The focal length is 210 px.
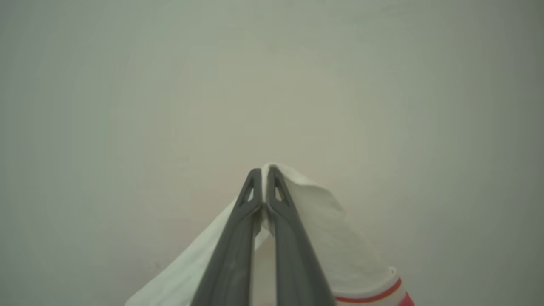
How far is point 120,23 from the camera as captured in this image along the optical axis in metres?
0.330

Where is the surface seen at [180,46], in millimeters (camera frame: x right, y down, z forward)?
(-146, -171, 332)

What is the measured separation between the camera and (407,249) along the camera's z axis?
0.358 meters

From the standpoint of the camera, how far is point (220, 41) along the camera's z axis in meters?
0.334

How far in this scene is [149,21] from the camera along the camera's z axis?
1.085ft

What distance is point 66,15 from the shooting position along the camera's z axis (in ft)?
1.076

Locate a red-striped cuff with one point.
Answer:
[369,296]

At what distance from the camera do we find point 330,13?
1.023 ft

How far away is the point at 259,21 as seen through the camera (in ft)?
1.062

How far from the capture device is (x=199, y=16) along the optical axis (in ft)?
1.076
